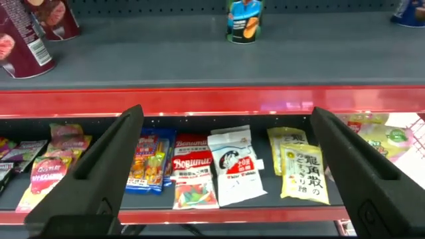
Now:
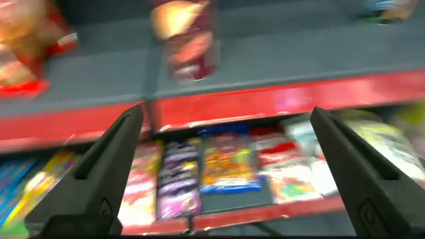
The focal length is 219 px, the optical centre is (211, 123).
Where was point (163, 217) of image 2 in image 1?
hidden
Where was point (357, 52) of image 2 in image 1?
[183, 65]
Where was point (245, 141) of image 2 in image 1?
[163, 146]
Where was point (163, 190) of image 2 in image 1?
hidden
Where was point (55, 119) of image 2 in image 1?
out of view
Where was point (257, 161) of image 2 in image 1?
[170, 166]
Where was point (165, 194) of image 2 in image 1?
hidden
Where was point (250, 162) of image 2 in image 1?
[161, 166]
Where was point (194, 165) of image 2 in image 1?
hidden
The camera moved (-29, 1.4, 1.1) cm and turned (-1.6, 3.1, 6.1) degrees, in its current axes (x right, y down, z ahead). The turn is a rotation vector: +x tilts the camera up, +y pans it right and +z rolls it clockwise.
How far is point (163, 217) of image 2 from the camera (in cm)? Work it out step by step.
Match in image 1: hidden, so can't triangulate
Depth ~ 57.1 cm
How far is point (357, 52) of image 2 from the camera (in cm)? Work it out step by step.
Match in image 1: (183, 65)
Lens distortion: small
With the camera's turn undone = (183, 65) rotated by (1.6, -3.1, -6.1) degrees = (164, 62)
Disparity in x = 164 - 357 = -193 px
Pixels from centre = 164 - 211 = -47 px
Depth = (focal length * move right - pixels from centre * move ahead) / disparity = (219 * (-29) - (-47) * 1.1) / (-193) = (-6351 - (-51.7)) / (-193) = -6299.3 / (-193) = 32.6 cm
